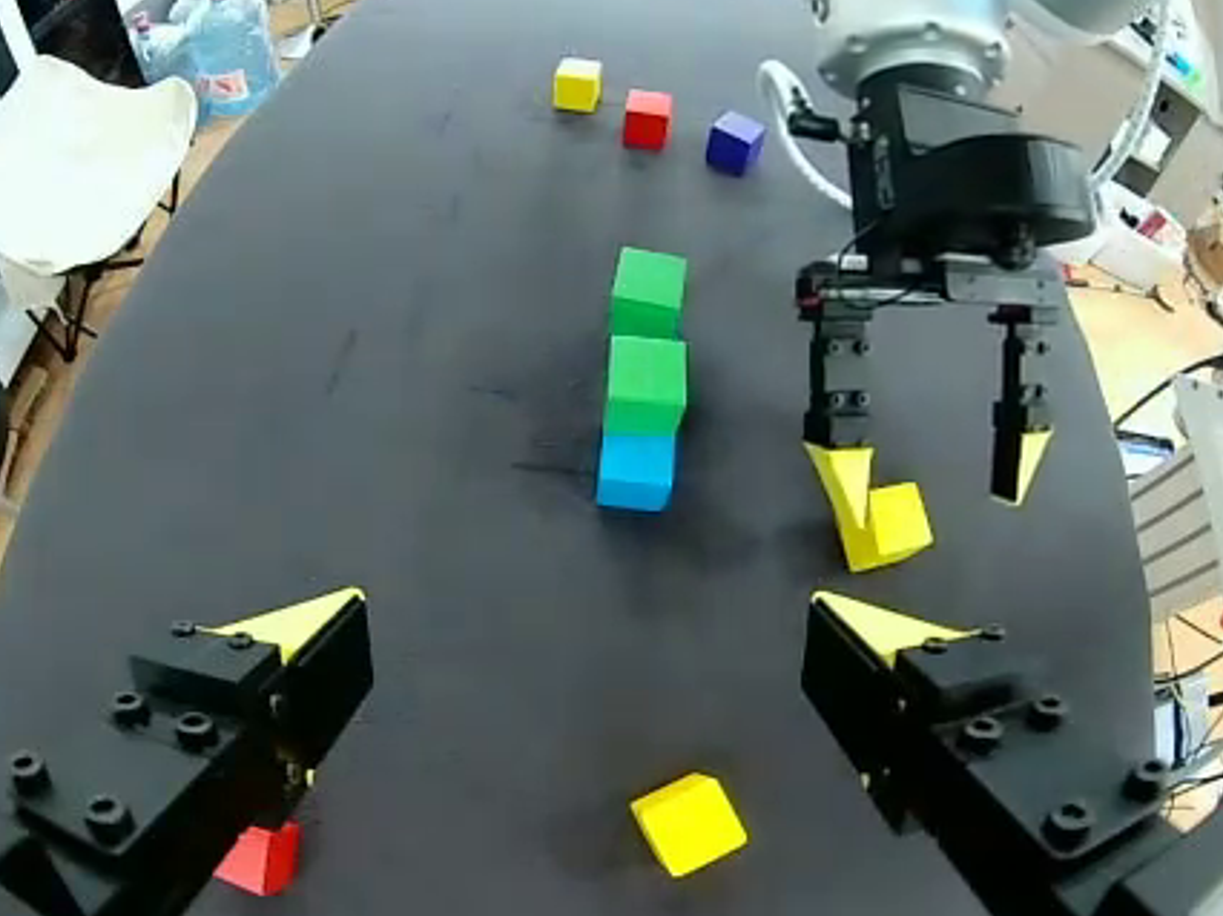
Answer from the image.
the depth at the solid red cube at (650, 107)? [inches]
about 15.2 in
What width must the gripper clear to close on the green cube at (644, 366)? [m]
about 0.029 m
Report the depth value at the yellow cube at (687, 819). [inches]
about 6.8 in
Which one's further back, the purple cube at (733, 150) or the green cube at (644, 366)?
the purple cube
